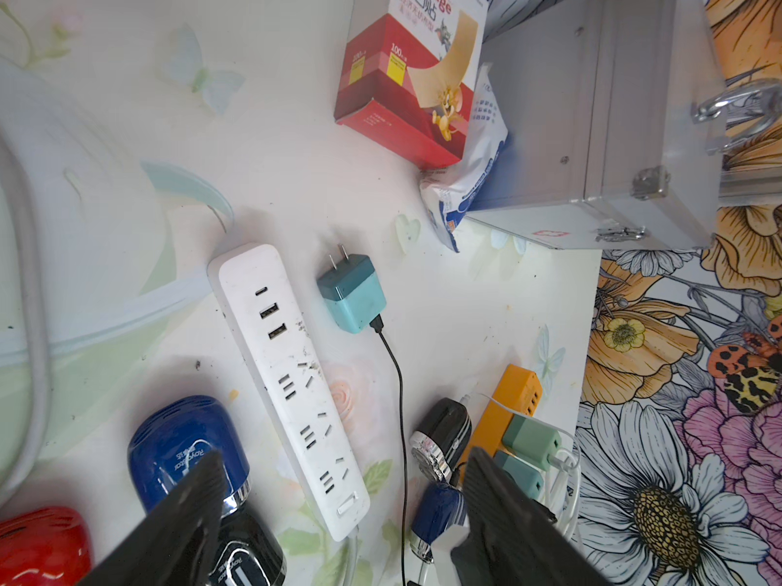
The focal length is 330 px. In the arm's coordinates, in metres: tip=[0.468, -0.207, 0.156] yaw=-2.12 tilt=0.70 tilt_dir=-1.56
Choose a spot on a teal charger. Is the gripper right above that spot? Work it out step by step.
Teal charger: pixel (350, 287)
Going straight down, the gripper lands at: (218, 343)
Offset right in the image: about 0.087 m
Offset up in the image: about 0.030 m
Image right, in the arm's axes = (cos(yaw), sin(yaw)) = (cos(-2.12), sin(-2.12)) = (-0.522, -0.853)
Image up, in the arm's axes = (-sin(yaw), cos(yaw)) = (0.853, -0.522)
Move = offset right * image right + offset up * image up = 0.087 * (-0.522, -0.853) + 0.030 * (0.853, -0.522) = (-0.020, -0.090) m
Target = tip + move = (0.468, -0.207) + (-0.020, -0.090) = (0.448, -0.297) m
Length of the move = sqrt((-0.020)^2 + (-0.090)^2) = 0.092 m
Lined up (within 0.02 m)? 0.092 >= 0.02, so no
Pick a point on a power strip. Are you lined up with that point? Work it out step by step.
Power strip: pixel (249, 277)
Going straight down, the gripper lands at: (218, 343)
Offset right in the image: about 0.014 m
Offset up in the image: about 0.042 m
Image right, in the arm's axes = (cos(yaw), sin(yaw)) = (cos(-2.12), sin(-2.12)) = (-0.522, -0.853)
Image up, in the arm's axes = (-sin(yaw), cos(yaw)) = (0.853, -0.522)
Move = offset right * image right + offset up * image up = 0.014 * (-0.522, -0.853) + 0.042 * (0.853, -0.522) = (0.029, -0.034) m
Target = tip + move = (0.468, -0.207) + (0.029, -0.034) = (0.497, -0.241) m
Length of the move = sqrt(0.029^2 + (-0.034)^2) = 0.045 m
Lined up (within 0.02 m)? 0.045 >= 0.02, so no
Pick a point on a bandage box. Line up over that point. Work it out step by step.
Bandage box: pixel (415, 41)
Going straight down, the gripper lands at: (218, 343)
Offset right in the image: about 0.134 m
Offset up in the image: about 0.195 m
Image right, in the arm's axes = (cos(yaw), sin(yaw)) = (cos(-2.12), sin(-2.12)) = (-0.522, -0.853)
Image up, in the arm's axes = (-sin(yaw), cos(yaw)) = (0.853, -0.522)
Move = offset right * image right + offset up * image up = 0.134 * (-0.522, -0.853) + 0.195 * (0.853, -0.522) = (0.096, -0.216) m
Target = tip + move = (0.468, -0.207) + (0.096, -0.216) = (0.564, -0.423) m
Length of the move = sqrt(0.096^2 + (-0.216)^2) = 0.236 m
Lined up already (within 0.02 m)? 0.236 >= 0.02, so no
